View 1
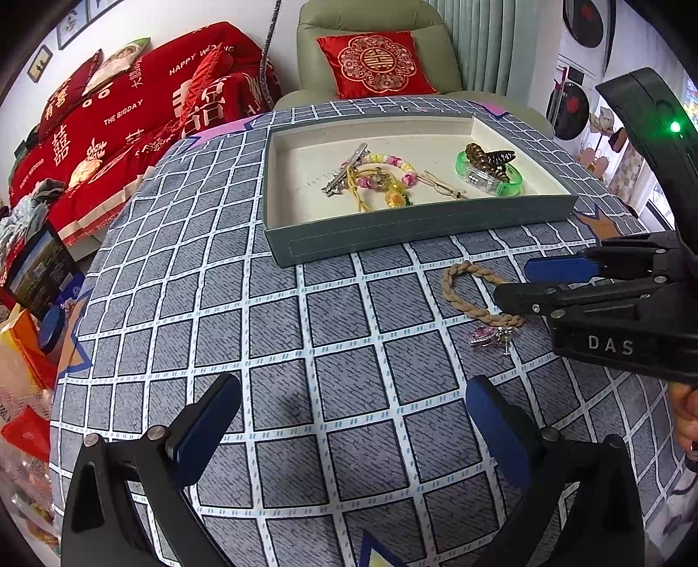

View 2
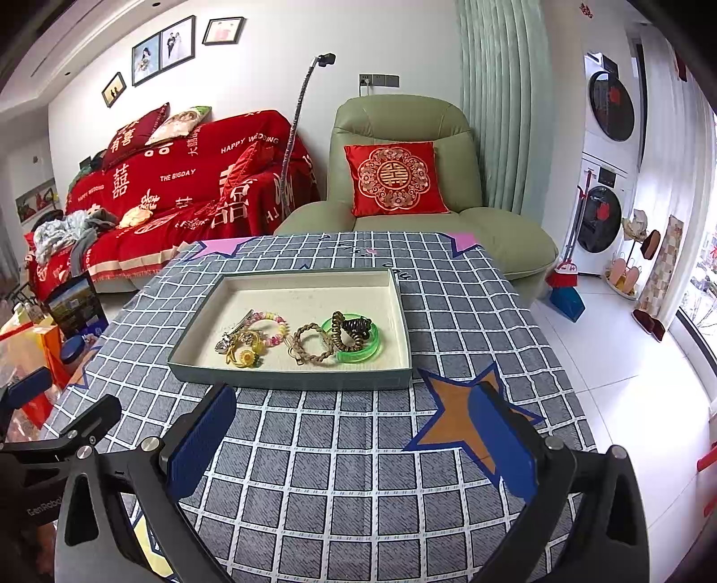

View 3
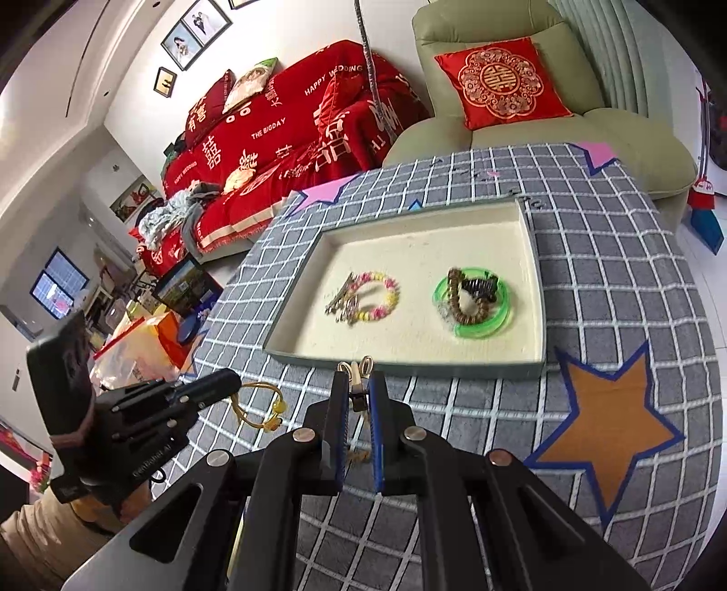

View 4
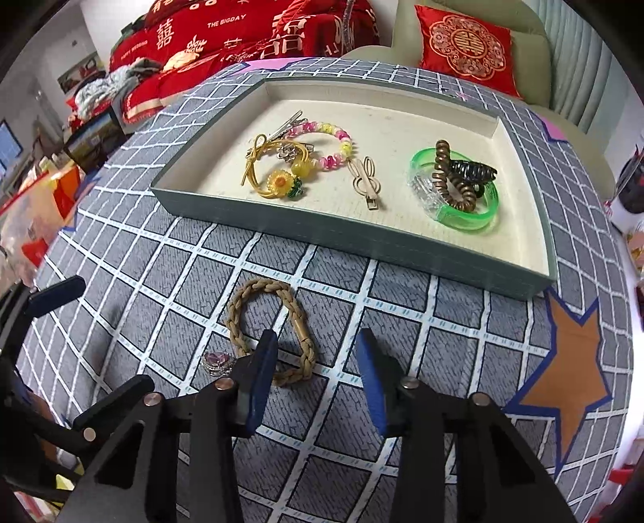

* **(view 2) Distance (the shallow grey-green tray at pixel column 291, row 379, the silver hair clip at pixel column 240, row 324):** 13.1 cm
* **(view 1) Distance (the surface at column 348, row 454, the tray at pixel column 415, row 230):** 14.8 cm
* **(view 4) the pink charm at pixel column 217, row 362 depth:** 12.6 cm
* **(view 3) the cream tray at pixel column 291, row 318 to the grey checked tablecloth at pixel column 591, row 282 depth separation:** 14.7 cm
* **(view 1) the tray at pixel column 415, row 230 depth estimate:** 18.3 cm
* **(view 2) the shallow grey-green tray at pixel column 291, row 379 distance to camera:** 27.9 cm
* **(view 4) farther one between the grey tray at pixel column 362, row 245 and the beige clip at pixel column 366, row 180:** the beige clip
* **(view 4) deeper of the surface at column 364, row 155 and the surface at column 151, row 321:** the surface at column 364, row 155
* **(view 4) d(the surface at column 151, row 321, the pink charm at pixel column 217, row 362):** 6.3 cm
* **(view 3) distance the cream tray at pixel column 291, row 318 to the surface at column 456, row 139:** 74.5 cm
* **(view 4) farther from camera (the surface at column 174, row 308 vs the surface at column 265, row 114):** the surface at column 265, row 114
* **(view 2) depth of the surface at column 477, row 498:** 18.3 cm
